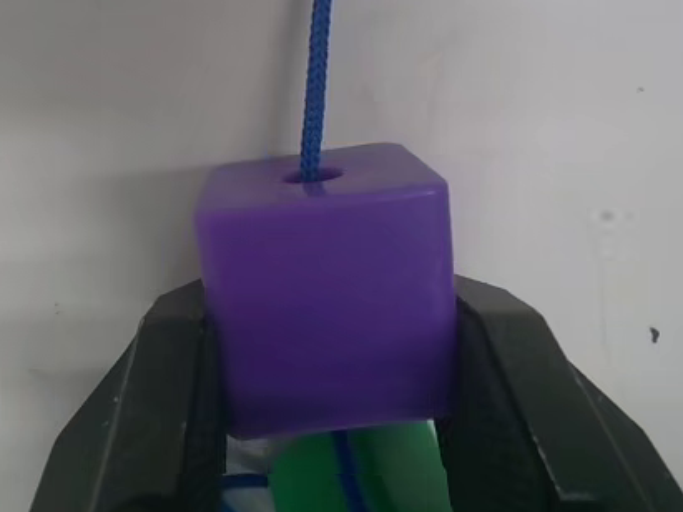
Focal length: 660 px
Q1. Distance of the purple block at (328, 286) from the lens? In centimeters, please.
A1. 7.5 centimeters.

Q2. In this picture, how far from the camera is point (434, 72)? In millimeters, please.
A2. 94 millimeters.

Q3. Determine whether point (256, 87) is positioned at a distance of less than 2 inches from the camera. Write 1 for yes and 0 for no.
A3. 0

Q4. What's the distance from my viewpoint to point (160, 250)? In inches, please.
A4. 3.9 inches.

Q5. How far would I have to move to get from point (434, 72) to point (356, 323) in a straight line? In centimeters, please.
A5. 4.0 centimeters.

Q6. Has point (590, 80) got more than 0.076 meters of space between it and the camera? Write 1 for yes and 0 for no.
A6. 1

